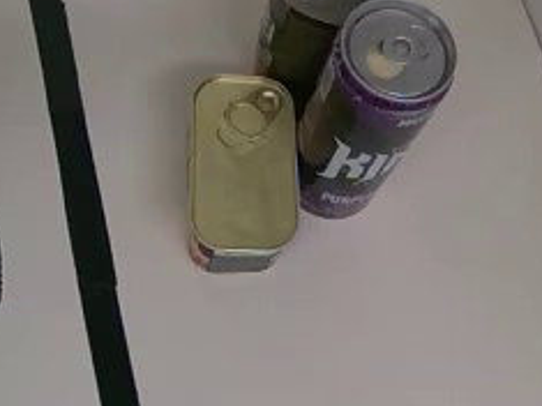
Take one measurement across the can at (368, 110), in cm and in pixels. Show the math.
Physical size: about 5.1 cm
Edge pixels: (319, 85), (416, 134)
Apparent size = sqrt((416 - 319)^2 + (134 - 85)^2) = 109 px
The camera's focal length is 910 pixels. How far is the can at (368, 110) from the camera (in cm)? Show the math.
Depth = focal length * physical size / apparent size = 910 * 5.1 / 109 = 42.6 cm
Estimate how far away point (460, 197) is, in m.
0.558
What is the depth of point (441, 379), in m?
0.505
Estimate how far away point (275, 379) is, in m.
0.483
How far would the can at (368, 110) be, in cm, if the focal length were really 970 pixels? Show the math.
Depth = focal length * physical size / apparent size = 970 * 5.1 / 109 = 45.4 cm
